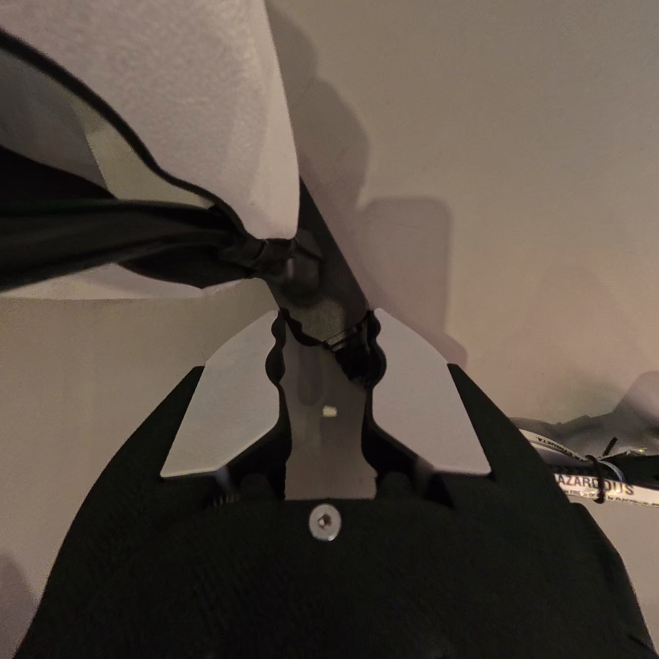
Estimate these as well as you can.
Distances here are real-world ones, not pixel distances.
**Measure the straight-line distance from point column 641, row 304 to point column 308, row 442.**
0.173 m

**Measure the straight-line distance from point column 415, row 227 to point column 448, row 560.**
0.135 m

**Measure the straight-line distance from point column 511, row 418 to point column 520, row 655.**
0.118 m

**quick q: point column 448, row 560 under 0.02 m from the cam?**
No

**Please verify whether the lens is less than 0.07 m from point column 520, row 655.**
Yes

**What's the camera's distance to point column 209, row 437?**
0.070 m

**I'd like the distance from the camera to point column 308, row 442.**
0.155 m

